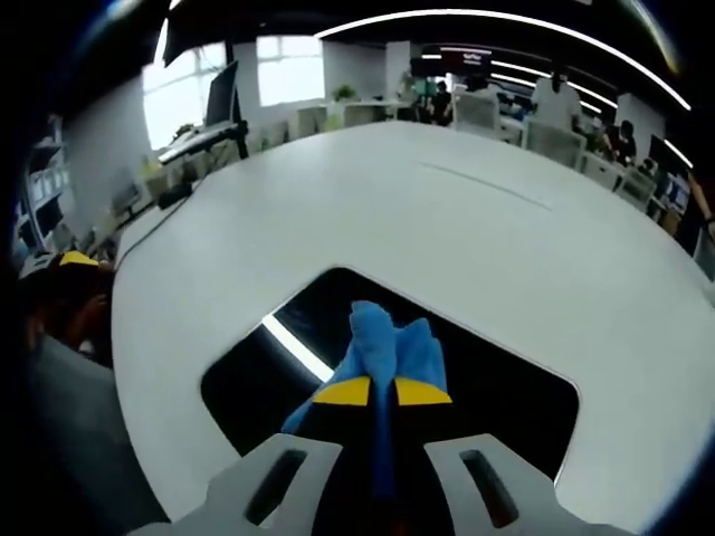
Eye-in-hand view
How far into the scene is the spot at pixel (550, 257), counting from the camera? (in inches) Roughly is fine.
The depth is 8 inches.
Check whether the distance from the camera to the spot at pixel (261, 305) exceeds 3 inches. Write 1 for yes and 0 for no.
1
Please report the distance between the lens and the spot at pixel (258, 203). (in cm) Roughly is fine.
I'd say 32 centimeters.
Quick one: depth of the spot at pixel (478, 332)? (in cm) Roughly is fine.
It's 15 centimeters away.
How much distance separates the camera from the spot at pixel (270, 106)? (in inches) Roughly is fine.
About 139 inches from the camera.
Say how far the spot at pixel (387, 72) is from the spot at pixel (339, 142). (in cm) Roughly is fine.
I get 613 centimeters.
